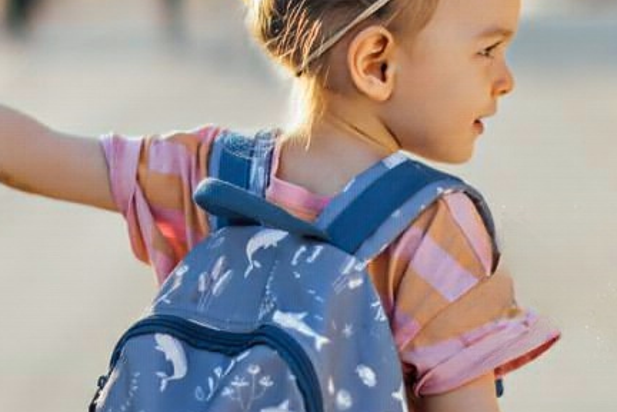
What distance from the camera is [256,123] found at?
927 centimetres

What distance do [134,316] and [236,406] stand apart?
339 centimetres

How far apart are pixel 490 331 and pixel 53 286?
397 centimetres

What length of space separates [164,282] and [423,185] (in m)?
0.30

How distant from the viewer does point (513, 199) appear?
6744mm

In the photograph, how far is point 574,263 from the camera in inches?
200

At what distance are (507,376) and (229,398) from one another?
275 cm

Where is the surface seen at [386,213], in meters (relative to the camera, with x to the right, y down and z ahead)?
(0.08, 0.01, 1.75)

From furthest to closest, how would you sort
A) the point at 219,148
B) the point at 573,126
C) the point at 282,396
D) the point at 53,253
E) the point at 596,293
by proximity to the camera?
the point at 573,126 > the point at 53,253 > the point at 596,293 > the point at 219,148 > the point at 282,396

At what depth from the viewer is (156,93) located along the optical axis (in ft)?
36.9

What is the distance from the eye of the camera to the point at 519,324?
177 cm

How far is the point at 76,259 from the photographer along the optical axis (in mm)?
6045

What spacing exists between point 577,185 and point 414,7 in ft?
17.4

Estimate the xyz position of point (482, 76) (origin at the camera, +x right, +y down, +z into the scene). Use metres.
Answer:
(0.18, -0.14, 1.85)

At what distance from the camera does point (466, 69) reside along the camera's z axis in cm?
184

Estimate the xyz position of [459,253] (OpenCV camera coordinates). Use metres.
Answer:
(0.15, 0.05, 1.75)

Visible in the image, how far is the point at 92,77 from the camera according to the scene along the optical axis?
12473 millimetres

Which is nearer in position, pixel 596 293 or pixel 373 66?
pixel 373 66

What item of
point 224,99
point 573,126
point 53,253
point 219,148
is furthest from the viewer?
point 224,99

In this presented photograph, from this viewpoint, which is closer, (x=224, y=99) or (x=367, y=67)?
(x=367, y=67)

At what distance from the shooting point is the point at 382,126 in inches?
74.7

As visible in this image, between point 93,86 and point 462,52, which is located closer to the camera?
point 462,52

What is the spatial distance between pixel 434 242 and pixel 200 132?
0.39 m
